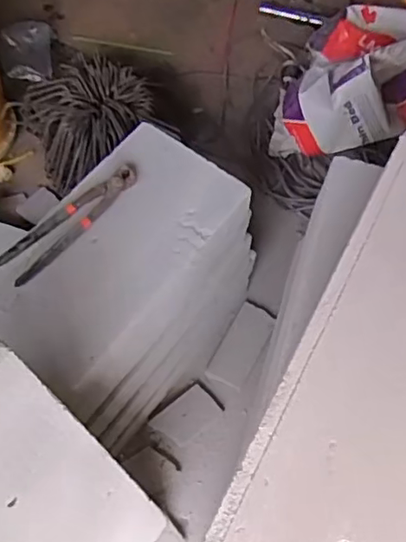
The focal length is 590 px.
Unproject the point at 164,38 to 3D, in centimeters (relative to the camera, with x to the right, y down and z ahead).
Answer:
(-9.5, -56.1, 148.0)

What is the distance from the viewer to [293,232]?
48.47 inches

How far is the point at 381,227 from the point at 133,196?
1.130 feet

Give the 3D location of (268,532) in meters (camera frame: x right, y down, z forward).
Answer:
(0.058, 0.232, 0.506)

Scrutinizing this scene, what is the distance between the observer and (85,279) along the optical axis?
2.535 feet

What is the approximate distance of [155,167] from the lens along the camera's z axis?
0.85 metres

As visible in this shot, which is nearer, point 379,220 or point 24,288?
point 379,220

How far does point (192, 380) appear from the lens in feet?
3.56

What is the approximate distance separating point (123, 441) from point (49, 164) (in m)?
0.61

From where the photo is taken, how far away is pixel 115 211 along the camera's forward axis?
809 mm

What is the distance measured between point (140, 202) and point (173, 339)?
0.25m

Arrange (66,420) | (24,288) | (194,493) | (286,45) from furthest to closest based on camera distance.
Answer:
1. (286,45)
2. (194,493)
3. (24,288)
4. (66,420)

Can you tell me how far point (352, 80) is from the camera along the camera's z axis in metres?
1.14

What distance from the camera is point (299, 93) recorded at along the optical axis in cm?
120.2

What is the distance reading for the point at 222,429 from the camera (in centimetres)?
104.2

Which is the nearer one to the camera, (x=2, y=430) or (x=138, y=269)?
(x=2, y=430)

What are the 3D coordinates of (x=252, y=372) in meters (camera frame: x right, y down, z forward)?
(0.093, 0.192, 1.099)

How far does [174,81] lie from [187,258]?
0.72 meters

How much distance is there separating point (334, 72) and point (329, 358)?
2.520 ft

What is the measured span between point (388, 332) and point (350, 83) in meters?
0.69

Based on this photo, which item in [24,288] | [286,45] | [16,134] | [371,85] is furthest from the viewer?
[286,45]

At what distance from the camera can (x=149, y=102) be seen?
120.3cm

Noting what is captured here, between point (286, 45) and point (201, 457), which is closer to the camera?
point (201, 457)
